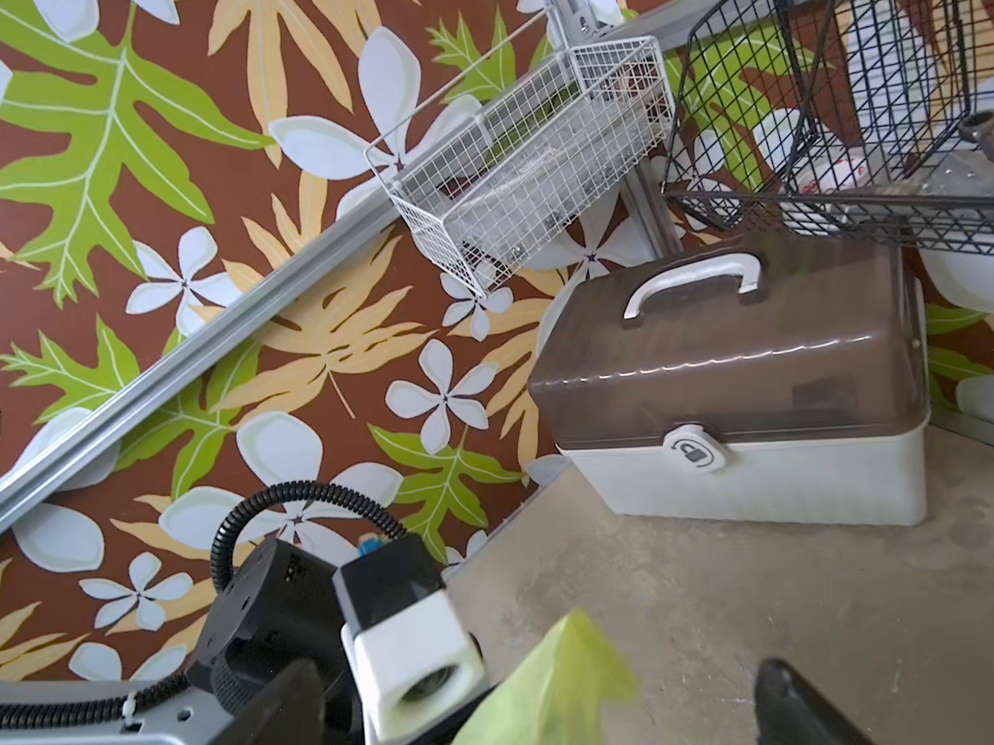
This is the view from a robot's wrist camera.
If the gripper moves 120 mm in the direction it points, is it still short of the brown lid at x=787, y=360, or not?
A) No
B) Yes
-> B)
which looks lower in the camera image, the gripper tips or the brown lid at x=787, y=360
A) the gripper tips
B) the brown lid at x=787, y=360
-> A)
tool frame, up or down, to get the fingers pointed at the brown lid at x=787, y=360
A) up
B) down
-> B)
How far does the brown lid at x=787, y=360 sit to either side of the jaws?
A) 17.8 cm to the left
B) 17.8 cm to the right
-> B)
